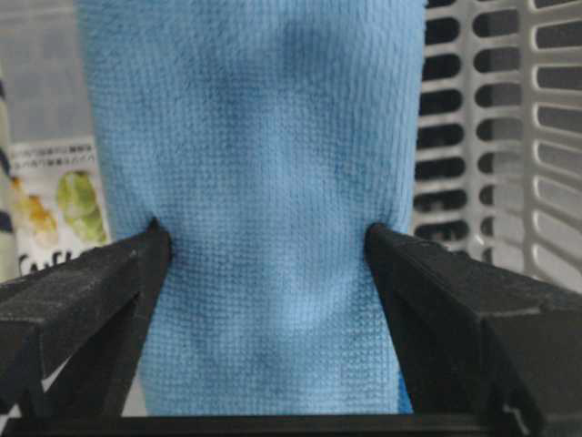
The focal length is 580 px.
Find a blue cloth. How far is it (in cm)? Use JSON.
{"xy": [255, 120], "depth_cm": 15.6}
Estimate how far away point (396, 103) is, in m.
0.156
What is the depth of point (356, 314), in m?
0.163
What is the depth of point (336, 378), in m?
0.164
